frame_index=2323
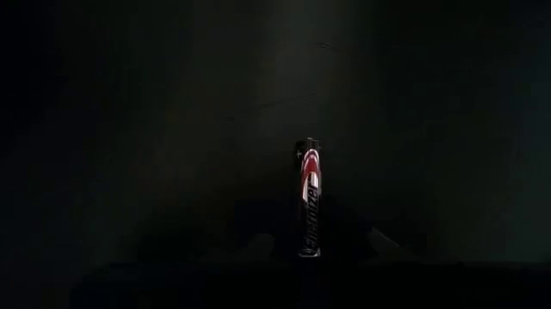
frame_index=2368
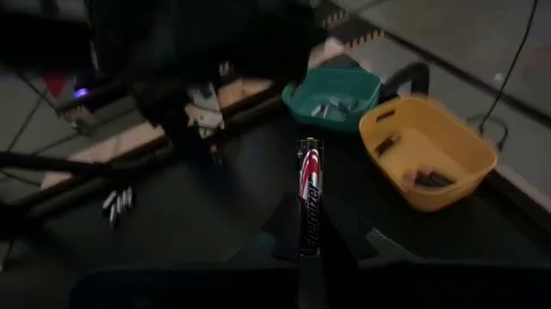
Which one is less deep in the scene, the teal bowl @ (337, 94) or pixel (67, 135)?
teal bowl @ (337, 94)
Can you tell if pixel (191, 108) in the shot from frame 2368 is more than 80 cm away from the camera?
no
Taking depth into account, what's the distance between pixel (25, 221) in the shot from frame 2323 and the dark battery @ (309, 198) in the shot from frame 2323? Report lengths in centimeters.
9.7
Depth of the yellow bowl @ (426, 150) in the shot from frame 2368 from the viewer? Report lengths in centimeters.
39.5
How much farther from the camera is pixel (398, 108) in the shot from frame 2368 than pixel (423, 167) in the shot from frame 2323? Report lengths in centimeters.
30.8
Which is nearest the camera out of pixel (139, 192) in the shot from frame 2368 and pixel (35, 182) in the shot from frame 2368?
pixel (139, 192) in the shot from frame 2368
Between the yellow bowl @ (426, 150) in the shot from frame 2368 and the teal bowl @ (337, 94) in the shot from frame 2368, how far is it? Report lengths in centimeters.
19.9
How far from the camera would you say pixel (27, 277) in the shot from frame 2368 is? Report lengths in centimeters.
45.2
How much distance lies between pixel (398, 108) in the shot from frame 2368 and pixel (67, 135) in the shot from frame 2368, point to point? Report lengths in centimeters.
292.6
